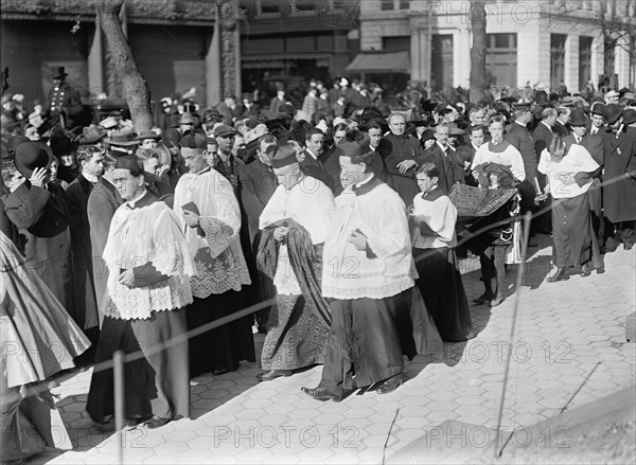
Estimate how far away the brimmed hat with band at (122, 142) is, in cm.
818.0
